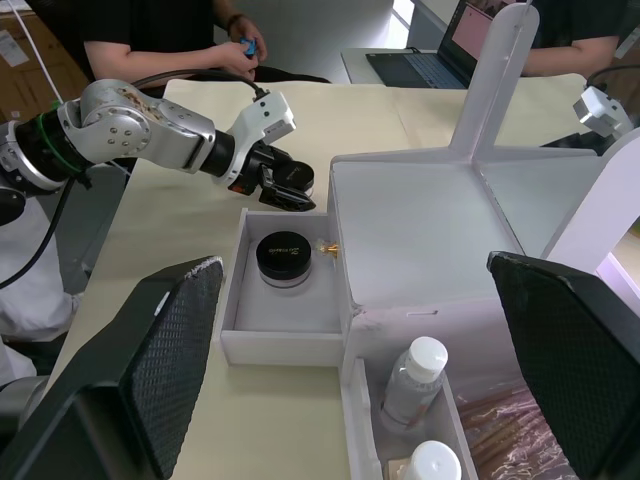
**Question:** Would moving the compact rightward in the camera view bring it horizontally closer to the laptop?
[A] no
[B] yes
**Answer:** [B]

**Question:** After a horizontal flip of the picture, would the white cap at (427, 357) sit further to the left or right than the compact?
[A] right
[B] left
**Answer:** [B]

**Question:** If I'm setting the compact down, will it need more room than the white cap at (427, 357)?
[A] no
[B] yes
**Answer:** [B]

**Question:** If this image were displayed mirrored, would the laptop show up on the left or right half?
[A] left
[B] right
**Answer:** [A]

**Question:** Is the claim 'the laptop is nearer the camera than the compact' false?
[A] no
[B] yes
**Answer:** [B]

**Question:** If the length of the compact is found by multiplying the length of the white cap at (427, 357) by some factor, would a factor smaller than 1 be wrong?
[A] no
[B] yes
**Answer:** [B]

